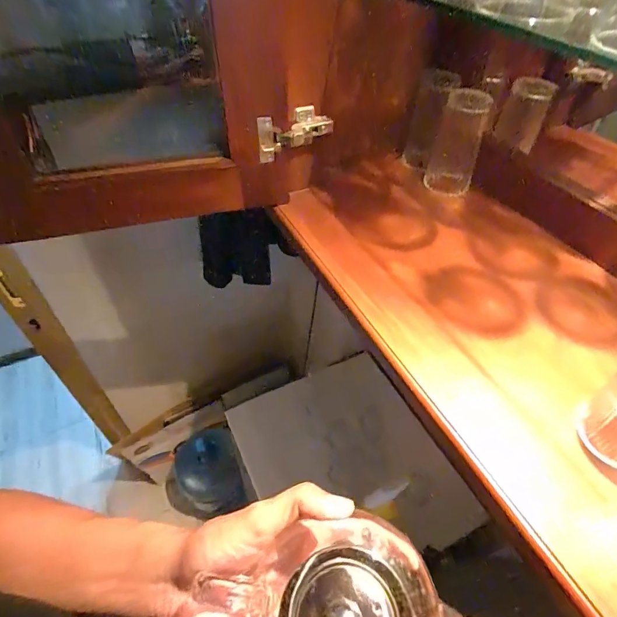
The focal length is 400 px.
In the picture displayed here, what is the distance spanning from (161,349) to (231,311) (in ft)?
0.846

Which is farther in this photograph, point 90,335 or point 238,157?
point 90,335

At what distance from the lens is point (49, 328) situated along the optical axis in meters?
1.115

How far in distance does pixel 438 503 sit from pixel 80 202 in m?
0.810

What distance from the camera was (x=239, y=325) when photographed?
1236 millimetres

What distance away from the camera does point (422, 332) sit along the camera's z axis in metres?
0.479

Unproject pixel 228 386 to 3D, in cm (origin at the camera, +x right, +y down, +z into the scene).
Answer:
(-27.3, 26.7, 137.9)

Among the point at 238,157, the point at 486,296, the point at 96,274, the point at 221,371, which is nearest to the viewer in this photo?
the point at 486,296

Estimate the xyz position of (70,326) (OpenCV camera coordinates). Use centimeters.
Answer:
(-66.2, 5.1, 111.8)

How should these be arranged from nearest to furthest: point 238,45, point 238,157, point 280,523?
point 280,523 → point 238,45 → point 238,157

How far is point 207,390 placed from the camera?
1.375 m

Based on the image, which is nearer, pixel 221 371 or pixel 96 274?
pixel 96 274

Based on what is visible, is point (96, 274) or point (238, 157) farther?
point (96, 274)

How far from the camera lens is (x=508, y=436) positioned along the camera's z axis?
1.427 feet

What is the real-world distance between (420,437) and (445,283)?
29.81 inches

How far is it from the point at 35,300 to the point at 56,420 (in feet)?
3.055

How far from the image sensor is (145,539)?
268 millimetres

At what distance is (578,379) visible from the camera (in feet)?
1.349

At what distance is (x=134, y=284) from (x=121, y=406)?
1.646ft

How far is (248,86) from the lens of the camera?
44.5cm

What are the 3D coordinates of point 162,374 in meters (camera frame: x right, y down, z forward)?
(-0.471, 0.212, 1.299)

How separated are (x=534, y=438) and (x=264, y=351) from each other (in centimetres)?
98.8

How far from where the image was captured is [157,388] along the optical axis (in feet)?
4.345
